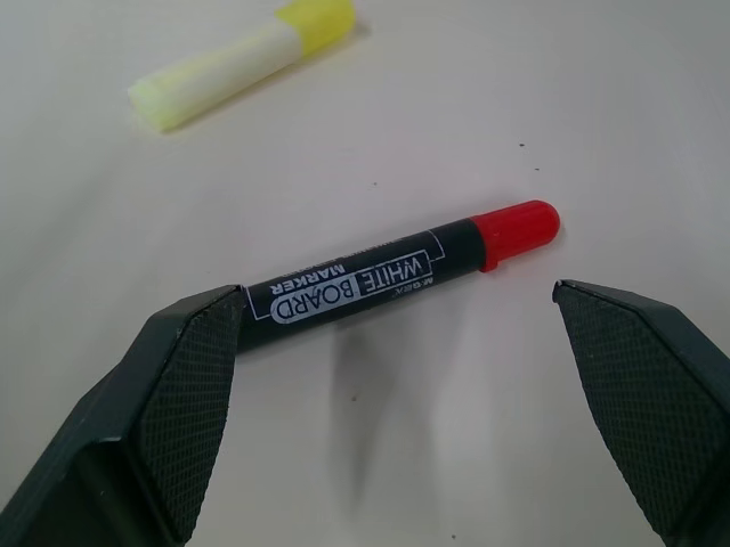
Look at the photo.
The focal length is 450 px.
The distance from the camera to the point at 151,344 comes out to 7 cm.
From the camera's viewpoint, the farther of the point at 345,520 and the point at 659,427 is the point at 345,520.
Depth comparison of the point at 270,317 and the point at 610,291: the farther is the point at 270,317.
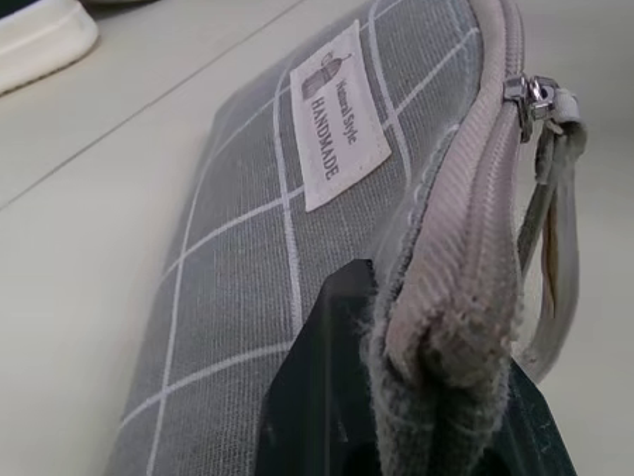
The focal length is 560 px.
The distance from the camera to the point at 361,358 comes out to 6 cm.
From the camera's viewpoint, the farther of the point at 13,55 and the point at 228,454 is the point at 13,55.
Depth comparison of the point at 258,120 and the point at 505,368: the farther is the point at 258,120.
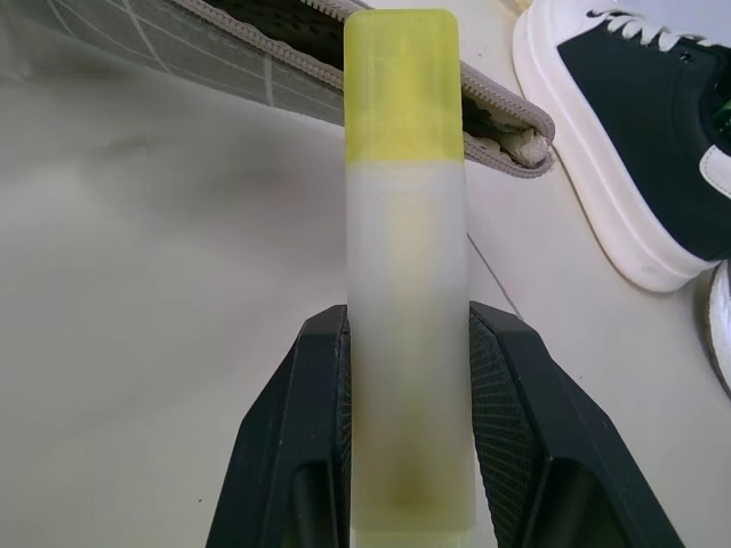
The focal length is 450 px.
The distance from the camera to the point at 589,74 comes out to 29 cm.
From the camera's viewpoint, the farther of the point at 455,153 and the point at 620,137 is the point at 620,137.
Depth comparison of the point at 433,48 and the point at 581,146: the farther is the point at 581,146.
